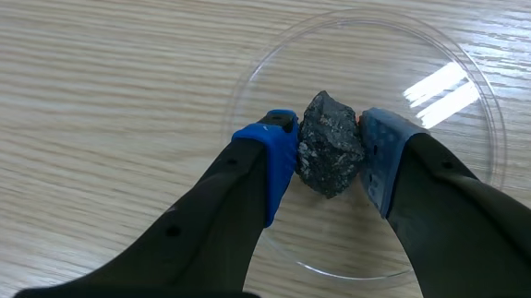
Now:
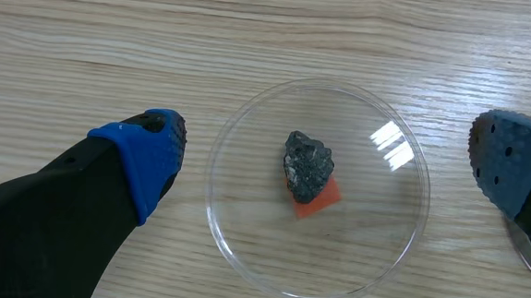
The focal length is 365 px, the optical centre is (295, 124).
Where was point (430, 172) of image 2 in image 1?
[507, 131]
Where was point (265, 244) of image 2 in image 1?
[294, 210]
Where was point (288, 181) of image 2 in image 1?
moved
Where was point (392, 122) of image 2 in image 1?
[457, 67]
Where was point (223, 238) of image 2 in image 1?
hidden
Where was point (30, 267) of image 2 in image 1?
on the gripper
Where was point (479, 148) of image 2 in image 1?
on the gripper
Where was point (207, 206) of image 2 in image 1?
hidden
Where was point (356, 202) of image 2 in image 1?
hidden
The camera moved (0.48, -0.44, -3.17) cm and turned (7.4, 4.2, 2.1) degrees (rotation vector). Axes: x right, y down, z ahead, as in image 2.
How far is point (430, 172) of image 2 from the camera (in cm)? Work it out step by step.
Match in image 1: (507, 131)
Lens distortion: small
Corrected for the turn = (507, 131) rotated by (-7.4, -4.2, -2.1) degrees = (475, 170)
Shift in x = 475 - 430 = 45 px
Pixels from centre = 475 - 295 = 180 px
Depth = (focal length · move right - pixels from centre · move ahead) / shift = (365 · 0.48 - 180 · (-3.17)) / 45 = (175.2 - (-570.6)) / 45 = 745.8 / 45 = 16.6 cm
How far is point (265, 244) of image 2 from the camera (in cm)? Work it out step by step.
Match in image 1: (294, 210)
Lens distortion: small
Corrected for the turn = (294, 210) rotated by (-7.4, -4.2, -2.1) degrees = (271, 262)
Shift in y = 262 - 244 = 18 px
Pixels from centre = 262 - 124 = 138 px
Depth = (focal length · move down - pixels from centre · move ahead) / shift = (365 · (-0.44) - 138 · (-3.17)) / 18 = (-160.6 - (-437.46)) / 18 = 276.86 / 18 = 15.4 cm
